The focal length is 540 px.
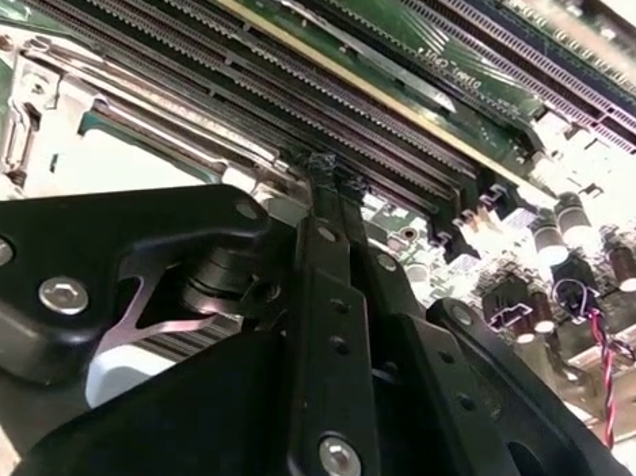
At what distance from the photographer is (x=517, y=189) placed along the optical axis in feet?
0.46

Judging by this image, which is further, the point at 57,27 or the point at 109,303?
the point at 57,27

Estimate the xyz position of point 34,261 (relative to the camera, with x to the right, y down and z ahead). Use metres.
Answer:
(-0.040, 0.003, 0.073)

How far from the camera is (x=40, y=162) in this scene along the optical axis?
6.04 inches

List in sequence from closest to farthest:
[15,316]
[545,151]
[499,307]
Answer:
1. [15,316]
2. [545,151]
3. [499,307]

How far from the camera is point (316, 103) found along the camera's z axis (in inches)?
5.35

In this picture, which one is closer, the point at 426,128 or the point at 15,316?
the point at 15,316

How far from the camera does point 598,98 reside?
0.398 feet

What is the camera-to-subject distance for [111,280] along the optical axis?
0.08 meters

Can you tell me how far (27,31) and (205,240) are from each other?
0.08m

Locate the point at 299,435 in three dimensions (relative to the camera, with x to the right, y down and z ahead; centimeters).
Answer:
(-0.2, 2.3, 6.3)

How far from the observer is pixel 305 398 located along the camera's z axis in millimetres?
68

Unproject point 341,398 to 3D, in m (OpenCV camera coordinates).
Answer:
(0.003, 0.021, 0.072)

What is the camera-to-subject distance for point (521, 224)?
0.14m

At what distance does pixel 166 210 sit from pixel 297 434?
51mm

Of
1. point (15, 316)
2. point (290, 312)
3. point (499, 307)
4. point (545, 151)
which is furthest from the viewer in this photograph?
point (499, 307)

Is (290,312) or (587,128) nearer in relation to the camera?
(290,312)

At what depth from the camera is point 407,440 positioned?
0.264 ft

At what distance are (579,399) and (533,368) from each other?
1.7 cm

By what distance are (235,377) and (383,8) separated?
0.09 m

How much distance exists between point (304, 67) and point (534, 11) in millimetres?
52

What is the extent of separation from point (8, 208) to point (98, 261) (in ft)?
0.05

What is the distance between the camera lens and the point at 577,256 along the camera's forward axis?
16.9 cm
